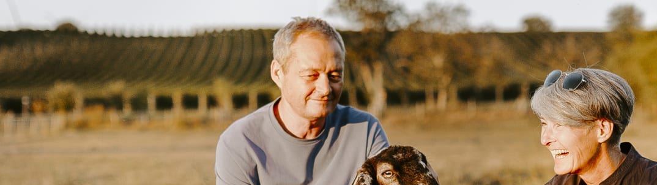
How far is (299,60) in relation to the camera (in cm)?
478

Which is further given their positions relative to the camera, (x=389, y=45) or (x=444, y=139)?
(x=389, y=45)

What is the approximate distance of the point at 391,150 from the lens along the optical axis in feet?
13.7

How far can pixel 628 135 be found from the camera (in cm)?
3746

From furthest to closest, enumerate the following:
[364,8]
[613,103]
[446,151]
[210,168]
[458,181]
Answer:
[364,8] > [446,151] > [210,168] > [458,181] > [613,103]

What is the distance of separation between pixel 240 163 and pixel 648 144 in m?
28.5

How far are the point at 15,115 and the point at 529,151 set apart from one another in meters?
56.8

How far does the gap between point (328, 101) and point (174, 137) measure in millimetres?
37883

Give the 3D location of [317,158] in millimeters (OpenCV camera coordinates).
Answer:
(-60, 392, 5095)

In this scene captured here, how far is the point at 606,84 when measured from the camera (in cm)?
381

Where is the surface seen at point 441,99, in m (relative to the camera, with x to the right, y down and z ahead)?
(10.18, 0.63, 75.95)

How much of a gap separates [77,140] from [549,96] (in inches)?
1471

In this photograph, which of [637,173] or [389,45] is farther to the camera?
[389,45]

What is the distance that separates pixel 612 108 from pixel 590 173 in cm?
37

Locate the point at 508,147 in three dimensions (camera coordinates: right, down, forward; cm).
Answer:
(628, 193, 2943)

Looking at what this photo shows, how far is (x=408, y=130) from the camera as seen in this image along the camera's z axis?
162 ft

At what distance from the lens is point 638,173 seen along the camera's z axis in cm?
380

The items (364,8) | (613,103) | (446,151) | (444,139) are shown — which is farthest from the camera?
(364,8)

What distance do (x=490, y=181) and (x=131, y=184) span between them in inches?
270

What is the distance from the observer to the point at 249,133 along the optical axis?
16.7 feet

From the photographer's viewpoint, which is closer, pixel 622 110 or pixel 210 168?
pixel 622 110

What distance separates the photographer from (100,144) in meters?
35.8

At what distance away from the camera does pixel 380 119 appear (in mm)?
60774
